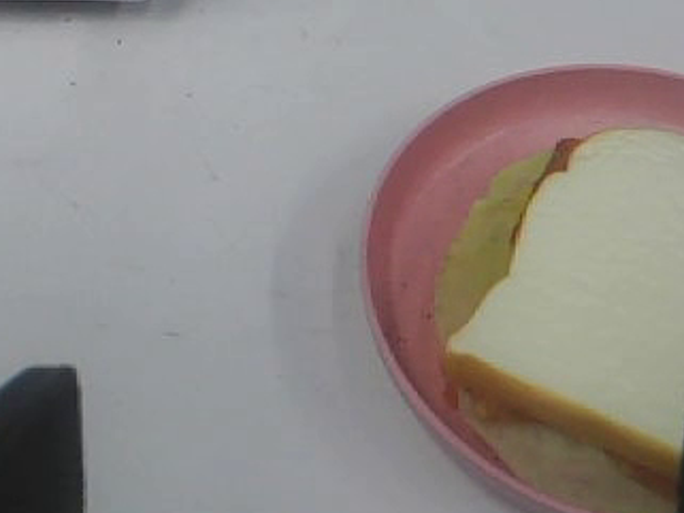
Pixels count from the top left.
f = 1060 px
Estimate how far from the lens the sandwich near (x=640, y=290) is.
36.5 cm, roughly.

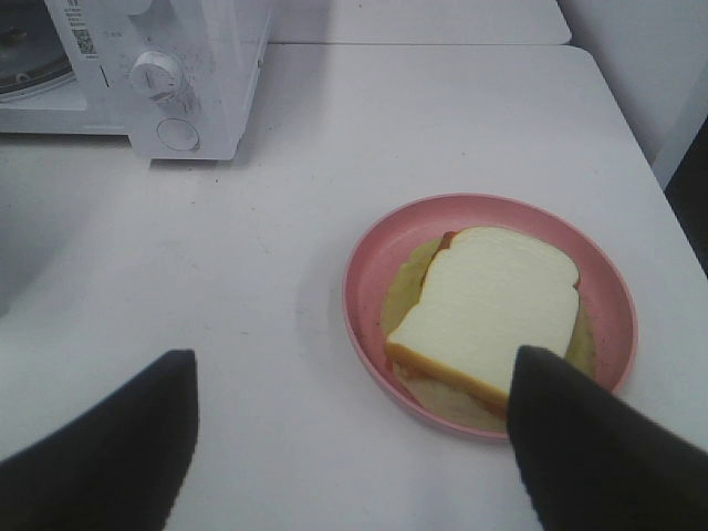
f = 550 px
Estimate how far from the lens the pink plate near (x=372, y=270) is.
43.7 cm, roughly.

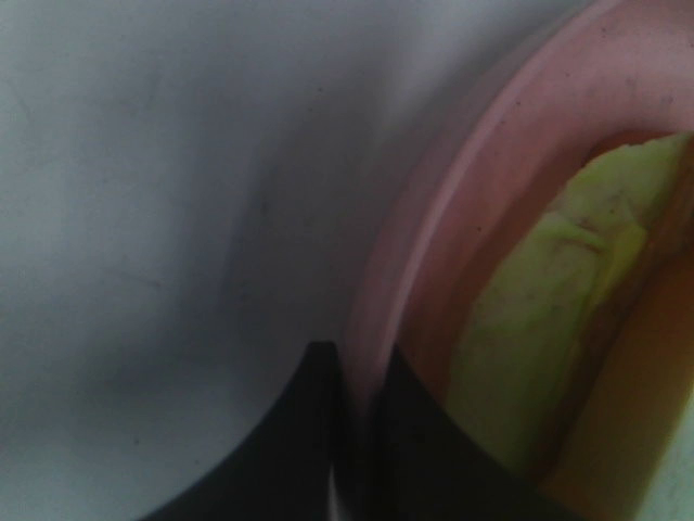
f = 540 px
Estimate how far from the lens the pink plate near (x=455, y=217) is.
12.1 cm, roughly.

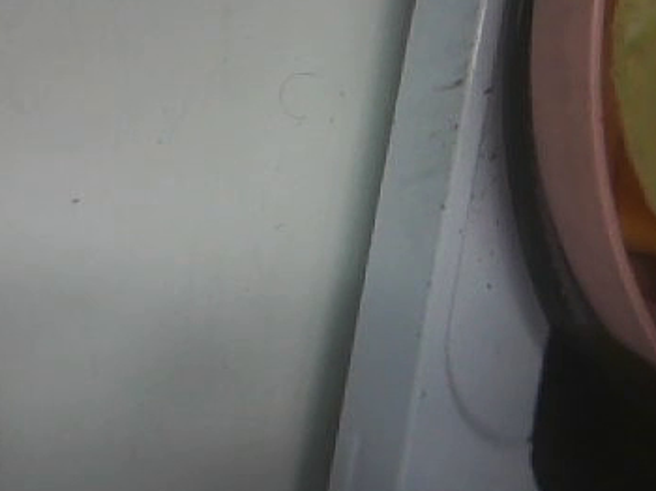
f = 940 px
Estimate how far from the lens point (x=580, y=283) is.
23.6 cm, roughly.

